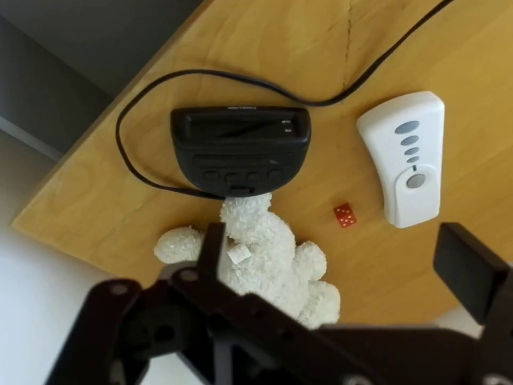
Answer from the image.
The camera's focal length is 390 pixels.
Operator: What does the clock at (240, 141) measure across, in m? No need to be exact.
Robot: 0.09 m wide.
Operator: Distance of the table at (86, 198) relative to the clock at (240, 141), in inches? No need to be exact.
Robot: 6 in
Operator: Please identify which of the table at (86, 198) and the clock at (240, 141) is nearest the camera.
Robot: The nearer one is the clock.
